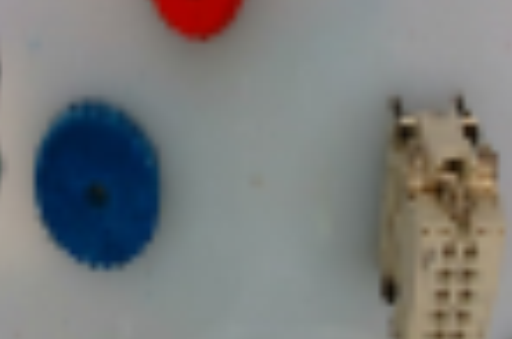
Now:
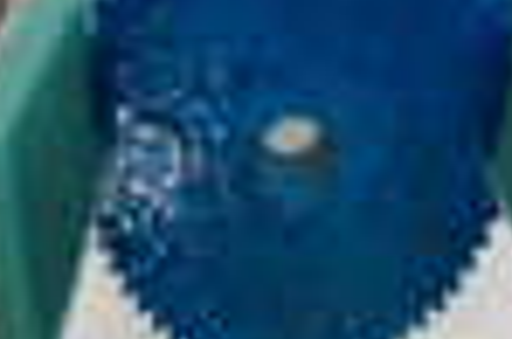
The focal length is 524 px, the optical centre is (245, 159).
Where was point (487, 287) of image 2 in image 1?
out of view
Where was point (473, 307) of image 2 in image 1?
out of view
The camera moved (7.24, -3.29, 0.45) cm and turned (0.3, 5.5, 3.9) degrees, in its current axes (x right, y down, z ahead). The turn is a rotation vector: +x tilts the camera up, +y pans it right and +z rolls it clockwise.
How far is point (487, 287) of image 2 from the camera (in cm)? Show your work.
Match in image 1: out of view, so can't triangulate
Depth ≈ 41.2 cm
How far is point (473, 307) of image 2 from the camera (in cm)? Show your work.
Match in image 1: out of view, so can't triangulate
Depth ≈ 41.0 cm
